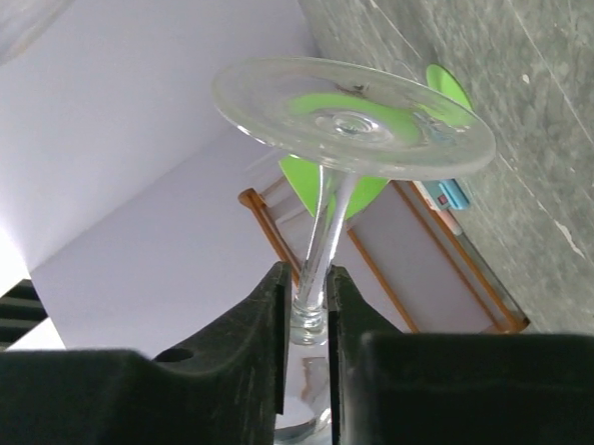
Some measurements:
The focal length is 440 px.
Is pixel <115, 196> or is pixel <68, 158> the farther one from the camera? Pixel <115, 196>.
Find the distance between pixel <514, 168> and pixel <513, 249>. 179 mm.
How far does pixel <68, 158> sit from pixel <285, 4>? 501 mm.
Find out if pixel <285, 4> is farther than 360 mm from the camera Yes.
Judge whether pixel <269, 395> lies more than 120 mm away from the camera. No.
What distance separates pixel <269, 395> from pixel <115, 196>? 1043 mm.
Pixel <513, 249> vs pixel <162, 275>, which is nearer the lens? Pixel <513, 249>.
